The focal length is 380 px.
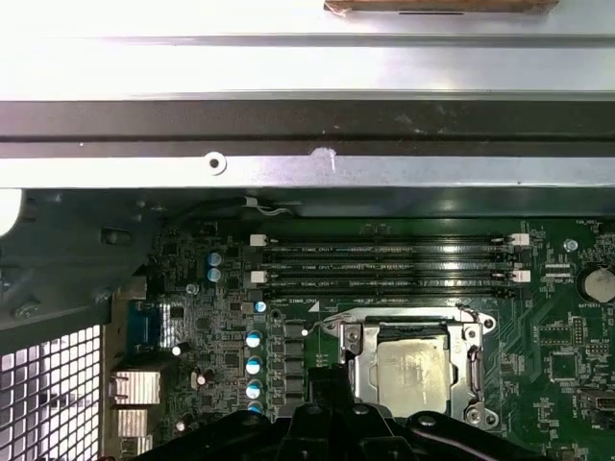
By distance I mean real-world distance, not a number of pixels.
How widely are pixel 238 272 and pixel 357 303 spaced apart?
0.238ft

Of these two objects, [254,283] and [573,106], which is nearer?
[573,106]

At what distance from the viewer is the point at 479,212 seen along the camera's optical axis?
0.703ft

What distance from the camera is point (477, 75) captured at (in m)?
0.26

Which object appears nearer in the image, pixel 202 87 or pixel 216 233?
pixel 216 233

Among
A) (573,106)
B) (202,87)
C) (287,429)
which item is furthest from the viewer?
(202,87)

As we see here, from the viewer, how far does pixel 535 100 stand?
0.08 metres

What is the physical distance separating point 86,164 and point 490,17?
11.19 inches

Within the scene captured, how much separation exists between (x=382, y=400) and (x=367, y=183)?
174 mm

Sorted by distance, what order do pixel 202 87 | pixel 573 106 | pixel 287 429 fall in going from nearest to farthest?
pixel 573 106 < pixel 287 429 < pixel 202 87

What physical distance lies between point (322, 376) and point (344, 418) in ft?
0.10

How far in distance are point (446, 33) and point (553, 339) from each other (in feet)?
0.69

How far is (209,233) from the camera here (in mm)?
228

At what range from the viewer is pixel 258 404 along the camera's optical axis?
22.0 cm

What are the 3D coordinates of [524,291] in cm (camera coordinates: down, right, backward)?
(3.4, 13.1, -22.6)

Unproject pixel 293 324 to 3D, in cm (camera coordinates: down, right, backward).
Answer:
(5.2, -0.7, -22.0)

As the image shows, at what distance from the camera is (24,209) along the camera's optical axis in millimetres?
82

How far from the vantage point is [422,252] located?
226mm

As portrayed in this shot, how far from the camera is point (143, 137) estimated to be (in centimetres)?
8.0

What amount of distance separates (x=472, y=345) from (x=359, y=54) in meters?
0.20

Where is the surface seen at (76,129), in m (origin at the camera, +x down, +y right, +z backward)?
(-0.022, -0.048, -0.079)

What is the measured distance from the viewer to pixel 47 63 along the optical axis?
25.5 cm

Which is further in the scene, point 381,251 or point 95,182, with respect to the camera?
point 381,251
